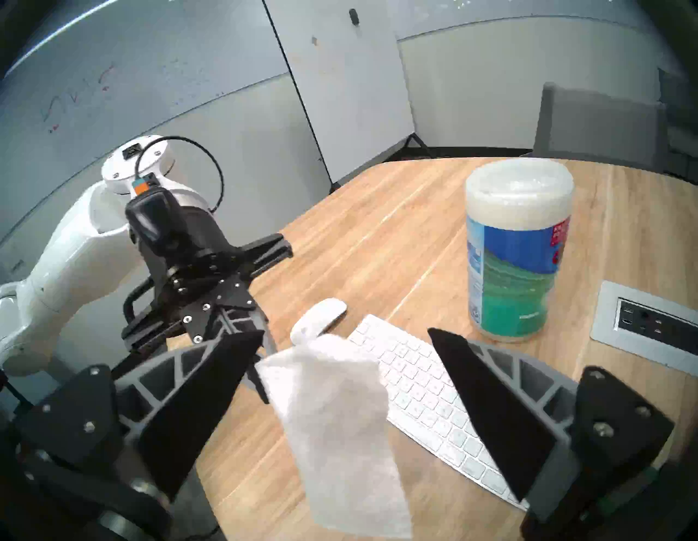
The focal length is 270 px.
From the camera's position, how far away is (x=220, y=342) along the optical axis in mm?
87

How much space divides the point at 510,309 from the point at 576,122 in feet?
2.860

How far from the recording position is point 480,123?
223.2cm

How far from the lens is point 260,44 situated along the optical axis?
63.09 inches

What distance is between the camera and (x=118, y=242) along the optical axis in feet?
0.783

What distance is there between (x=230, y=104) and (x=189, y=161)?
0.472m

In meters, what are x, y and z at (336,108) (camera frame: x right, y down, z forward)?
(-0.064, -1.174, 1.918)

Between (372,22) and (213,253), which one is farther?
(372,22)

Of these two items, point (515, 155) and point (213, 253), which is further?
point (515, 155)

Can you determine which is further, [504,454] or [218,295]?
[218,295]

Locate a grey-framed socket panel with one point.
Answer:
(649, 321)

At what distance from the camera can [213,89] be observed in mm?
1515

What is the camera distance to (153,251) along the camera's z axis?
16.5 cm

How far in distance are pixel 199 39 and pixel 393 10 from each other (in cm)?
173.1

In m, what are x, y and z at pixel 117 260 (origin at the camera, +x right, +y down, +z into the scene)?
(-0.241, -0.004, 0.249)

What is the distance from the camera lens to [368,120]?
215.6 centimetres

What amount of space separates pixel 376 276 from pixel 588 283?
1.171 feet

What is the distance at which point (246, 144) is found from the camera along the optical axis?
5.862 feet
